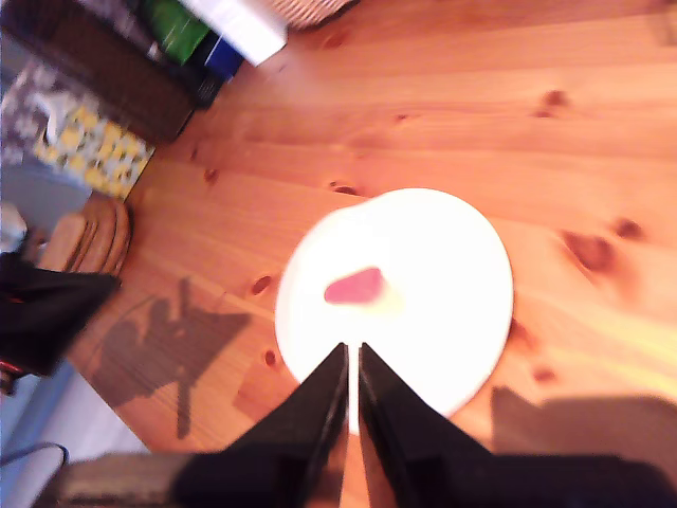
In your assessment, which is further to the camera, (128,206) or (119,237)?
(128,206)

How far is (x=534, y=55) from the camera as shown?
1.393 feet

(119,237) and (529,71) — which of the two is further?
(119,237)

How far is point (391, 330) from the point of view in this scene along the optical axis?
38.9 cm

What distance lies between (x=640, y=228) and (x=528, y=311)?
90 millimetres

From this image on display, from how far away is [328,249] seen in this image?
456 mm

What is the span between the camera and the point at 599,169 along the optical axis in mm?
350

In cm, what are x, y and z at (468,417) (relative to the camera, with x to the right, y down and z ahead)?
(8.5, 11.3, 33.3)

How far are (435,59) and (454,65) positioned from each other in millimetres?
27

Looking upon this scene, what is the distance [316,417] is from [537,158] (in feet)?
1.147

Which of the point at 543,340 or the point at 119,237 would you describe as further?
the point at 119,237

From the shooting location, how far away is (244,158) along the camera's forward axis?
63.0 cm

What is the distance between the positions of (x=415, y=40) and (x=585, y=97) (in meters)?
0.214

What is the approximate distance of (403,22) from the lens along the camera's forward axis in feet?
1.803

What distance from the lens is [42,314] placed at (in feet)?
1.073

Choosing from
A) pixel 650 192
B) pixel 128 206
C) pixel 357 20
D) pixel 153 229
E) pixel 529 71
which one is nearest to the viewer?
pixel 650 192

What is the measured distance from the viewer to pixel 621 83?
367 millimetres

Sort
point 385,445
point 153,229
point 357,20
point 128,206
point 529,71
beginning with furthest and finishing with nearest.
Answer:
point 128,206 > point 153,229 > point 357,20 > point 529,71 > point 385,445

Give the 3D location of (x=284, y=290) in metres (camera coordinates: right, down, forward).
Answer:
(-0.060, 0.036, 0.472)

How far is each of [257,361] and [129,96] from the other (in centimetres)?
46.1

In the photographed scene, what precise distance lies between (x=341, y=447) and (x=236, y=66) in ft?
2.368

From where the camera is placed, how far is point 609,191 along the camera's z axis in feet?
1.114

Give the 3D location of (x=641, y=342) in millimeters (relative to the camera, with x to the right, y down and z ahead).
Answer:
(179, 54, 292)
